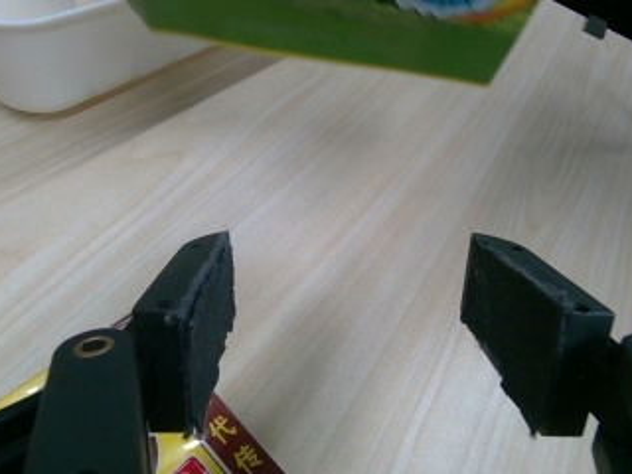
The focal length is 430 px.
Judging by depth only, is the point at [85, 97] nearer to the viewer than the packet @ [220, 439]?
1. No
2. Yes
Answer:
1
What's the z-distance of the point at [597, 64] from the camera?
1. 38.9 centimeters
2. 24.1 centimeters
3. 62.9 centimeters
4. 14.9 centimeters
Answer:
1
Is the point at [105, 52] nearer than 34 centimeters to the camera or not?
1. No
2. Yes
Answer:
2
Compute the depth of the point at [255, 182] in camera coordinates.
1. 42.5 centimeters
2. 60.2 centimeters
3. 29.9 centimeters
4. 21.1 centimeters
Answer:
4
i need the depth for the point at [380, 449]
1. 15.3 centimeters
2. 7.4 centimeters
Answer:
1
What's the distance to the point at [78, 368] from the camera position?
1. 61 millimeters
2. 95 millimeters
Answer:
1
